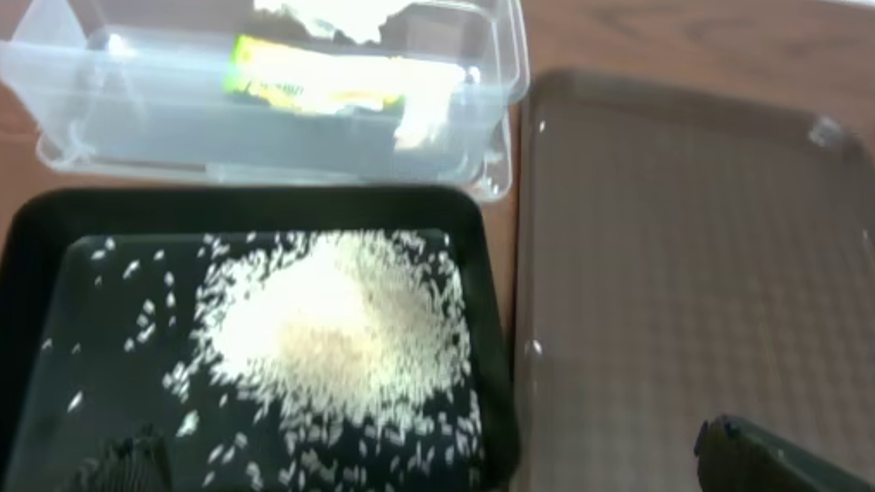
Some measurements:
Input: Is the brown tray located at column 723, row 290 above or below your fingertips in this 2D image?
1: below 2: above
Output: 2
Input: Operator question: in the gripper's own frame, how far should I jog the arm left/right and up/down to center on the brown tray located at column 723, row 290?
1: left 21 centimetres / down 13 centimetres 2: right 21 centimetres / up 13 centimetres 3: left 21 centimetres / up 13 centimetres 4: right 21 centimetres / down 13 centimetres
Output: 4
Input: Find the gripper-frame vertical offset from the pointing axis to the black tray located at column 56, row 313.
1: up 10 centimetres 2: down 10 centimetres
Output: 2
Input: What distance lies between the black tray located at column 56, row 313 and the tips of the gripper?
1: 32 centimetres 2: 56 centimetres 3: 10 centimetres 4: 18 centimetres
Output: 1
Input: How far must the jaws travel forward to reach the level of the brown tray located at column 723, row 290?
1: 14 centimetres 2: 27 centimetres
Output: 2
